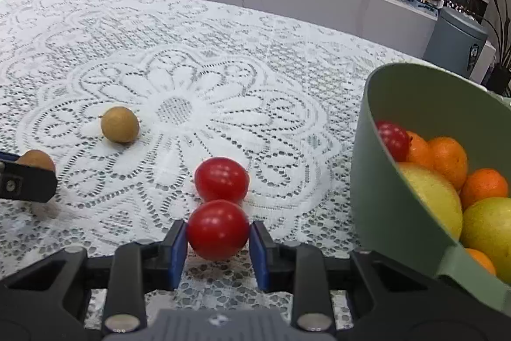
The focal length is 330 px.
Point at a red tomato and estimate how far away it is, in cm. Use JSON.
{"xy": [218, 228], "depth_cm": 13.7}
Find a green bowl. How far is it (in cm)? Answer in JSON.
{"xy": [426, 100], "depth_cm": 21.3}
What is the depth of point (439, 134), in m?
0.223
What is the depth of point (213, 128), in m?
0.249
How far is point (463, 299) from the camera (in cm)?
5.2
